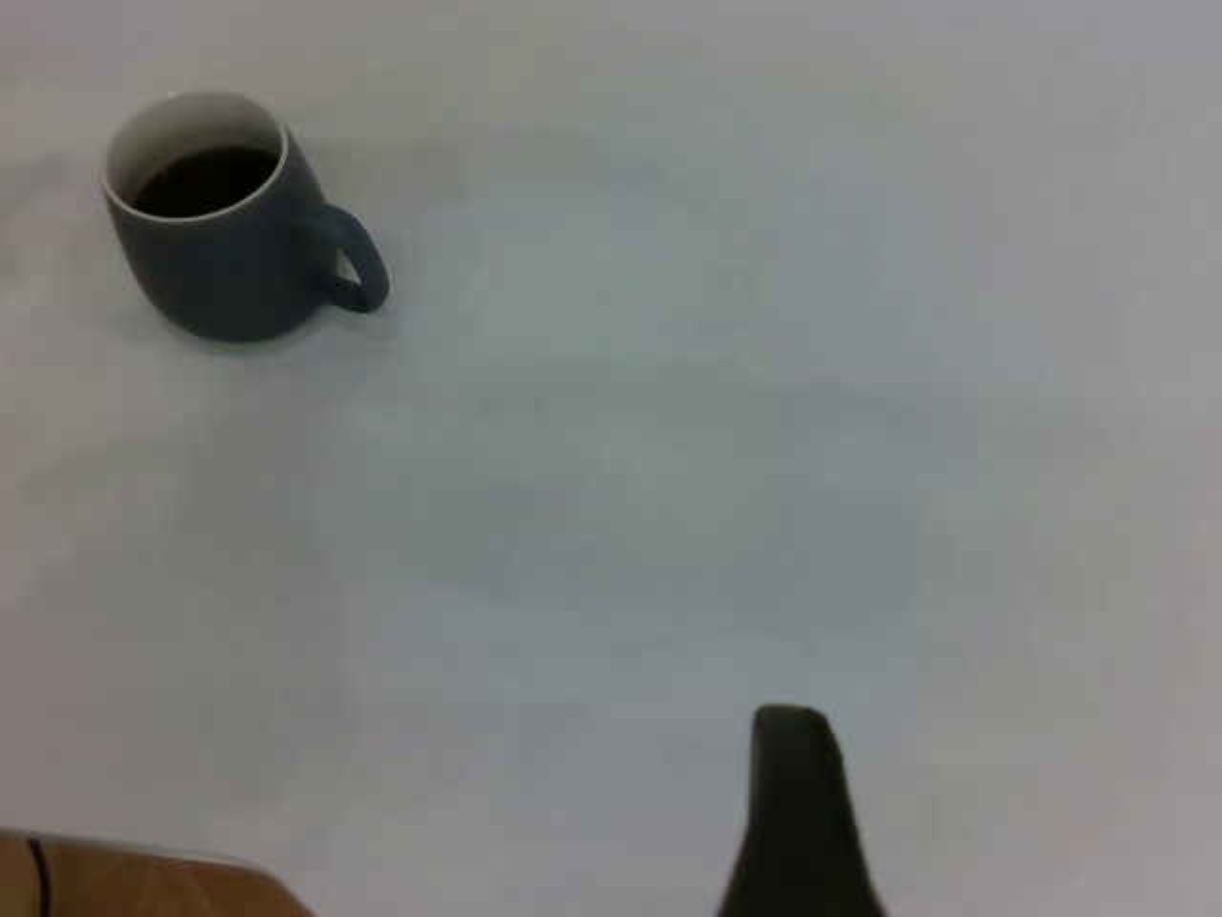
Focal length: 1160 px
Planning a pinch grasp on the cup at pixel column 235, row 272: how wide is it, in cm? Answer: 9
